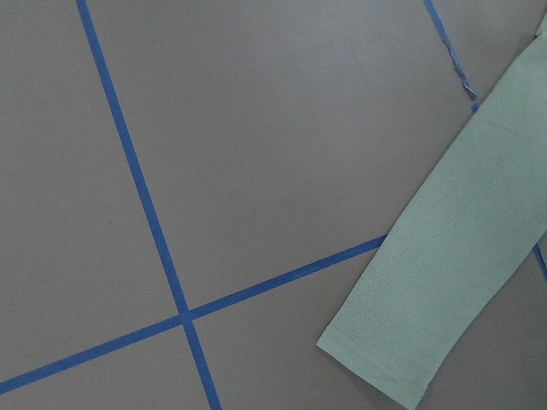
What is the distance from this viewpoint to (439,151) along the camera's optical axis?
0.469 metres

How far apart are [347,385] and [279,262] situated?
0.143m

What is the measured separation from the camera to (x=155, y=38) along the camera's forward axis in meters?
0.436

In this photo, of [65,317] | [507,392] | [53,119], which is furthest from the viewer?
[507,392]

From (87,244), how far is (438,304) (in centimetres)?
37.2

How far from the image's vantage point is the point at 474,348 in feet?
1.430

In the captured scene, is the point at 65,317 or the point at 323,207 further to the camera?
the point at 323,207

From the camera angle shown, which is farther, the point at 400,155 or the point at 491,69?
the point at 491,69

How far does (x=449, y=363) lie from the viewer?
42.9 cm

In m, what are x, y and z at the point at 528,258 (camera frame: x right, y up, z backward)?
(0.298, -0.060, -0.464)

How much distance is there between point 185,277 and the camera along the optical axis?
0.400m

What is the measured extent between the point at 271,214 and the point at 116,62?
23.2 cm

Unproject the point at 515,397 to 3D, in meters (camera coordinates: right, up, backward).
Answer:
(0.266, -0.209, -0.434)

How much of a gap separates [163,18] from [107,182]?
0.638ft

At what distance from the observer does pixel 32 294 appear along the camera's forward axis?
375mm

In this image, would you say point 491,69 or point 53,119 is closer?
point 53,119

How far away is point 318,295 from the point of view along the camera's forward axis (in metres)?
0.418

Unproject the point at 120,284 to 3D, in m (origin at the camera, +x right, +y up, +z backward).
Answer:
(-0.150, -0.076, -0.389)

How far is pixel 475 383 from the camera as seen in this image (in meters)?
0.429

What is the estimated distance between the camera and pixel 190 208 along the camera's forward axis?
41.2 centimetres

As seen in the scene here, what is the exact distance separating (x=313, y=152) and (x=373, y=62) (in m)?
0.138

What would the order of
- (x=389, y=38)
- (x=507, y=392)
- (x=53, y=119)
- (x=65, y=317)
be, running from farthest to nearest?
(x=389, y=38), (x=507, y=392), (x=53, y=119), (x=65, y=317)

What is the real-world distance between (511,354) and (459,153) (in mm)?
235
